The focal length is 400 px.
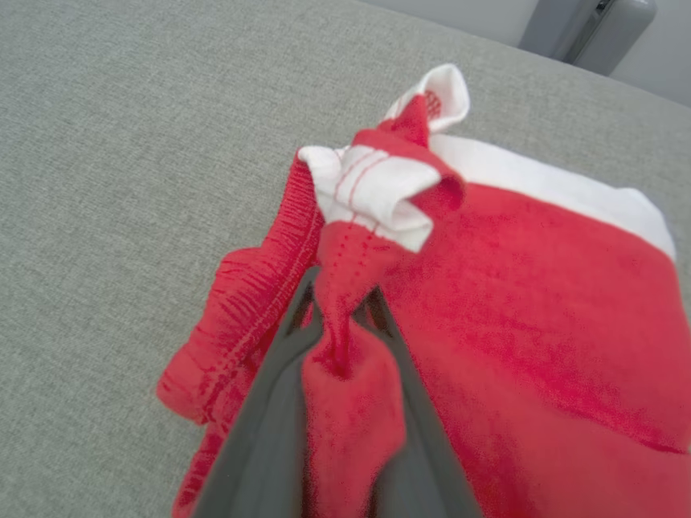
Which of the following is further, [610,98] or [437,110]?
[610,98]

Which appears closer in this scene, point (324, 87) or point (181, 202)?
point (181, 202)

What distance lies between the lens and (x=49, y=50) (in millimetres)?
206

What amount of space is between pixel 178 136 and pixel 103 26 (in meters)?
0.099

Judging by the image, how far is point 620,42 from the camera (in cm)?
40.1

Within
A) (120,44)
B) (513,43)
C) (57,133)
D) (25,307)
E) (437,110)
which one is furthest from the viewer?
(513,43)

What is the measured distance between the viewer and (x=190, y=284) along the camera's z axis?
0.155 metres

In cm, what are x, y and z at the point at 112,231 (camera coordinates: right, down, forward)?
(-9.9, -1.2, 16.4)

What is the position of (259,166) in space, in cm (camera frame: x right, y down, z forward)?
(-3.9, -4.2, 17.4)

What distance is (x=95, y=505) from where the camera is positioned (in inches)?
5.14

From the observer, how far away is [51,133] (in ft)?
0.603

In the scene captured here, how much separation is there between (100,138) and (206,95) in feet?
0.176

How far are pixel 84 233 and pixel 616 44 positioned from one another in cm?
51.6

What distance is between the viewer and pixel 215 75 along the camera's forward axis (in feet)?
0.644

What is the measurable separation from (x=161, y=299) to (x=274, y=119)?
0.096 meters

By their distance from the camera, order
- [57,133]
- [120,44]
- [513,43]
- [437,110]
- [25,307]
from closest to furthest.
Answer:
[437,110] < [25,307] < [57,133] < [120,44] < [513,43]

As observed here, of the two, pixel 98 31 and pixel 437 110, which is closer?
pixel 437 110

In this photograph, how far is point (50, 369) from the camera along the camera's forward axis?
0.145 meters

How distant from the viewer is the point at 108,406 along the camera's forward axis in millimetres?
140

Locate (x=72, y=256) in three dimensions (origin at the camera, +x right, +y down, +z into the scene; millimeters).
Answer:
(-114, -1, 160)

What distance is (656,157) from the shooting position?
0.591 ft

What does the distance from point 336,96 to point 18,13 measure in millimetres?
206

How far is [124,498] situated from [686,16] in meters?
0.563
